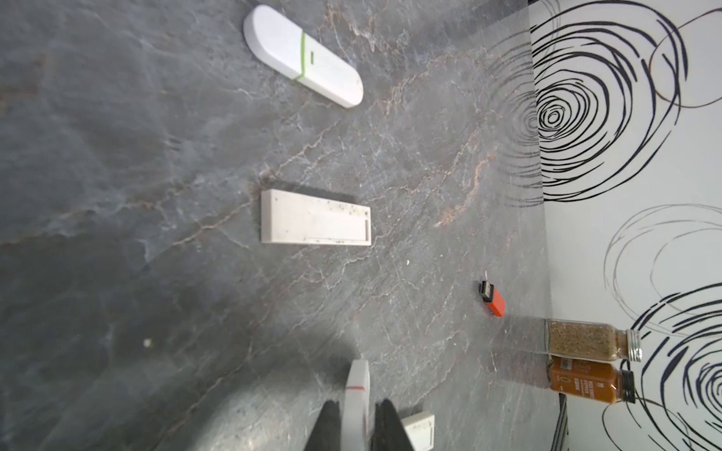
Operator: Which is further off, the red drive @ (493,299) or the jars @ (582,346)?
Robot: the jars
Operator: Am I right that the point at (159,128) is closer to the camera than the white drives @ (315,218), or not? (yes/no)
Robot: yes
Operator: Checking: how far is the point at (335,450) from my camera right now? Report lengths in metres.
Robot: 0.071 metres
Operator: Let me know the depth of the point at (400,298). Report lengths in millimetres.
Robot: 177 millimetres
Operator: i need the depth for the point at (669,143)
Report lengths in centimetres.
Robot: 49.2 centimetres
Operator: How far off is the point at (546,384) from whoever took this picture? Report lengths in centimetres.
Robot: 47.9 centimetres
